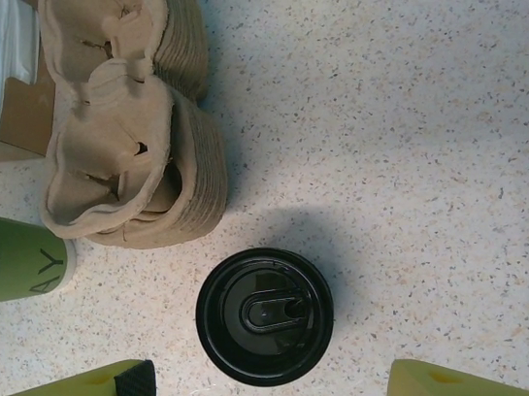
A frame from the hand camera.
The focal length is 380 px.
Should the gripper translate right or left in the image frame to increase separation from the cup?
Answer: right
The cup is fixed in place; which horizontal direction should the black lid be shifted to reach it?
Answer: left
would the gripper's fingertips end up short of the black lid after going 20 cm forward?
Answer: No
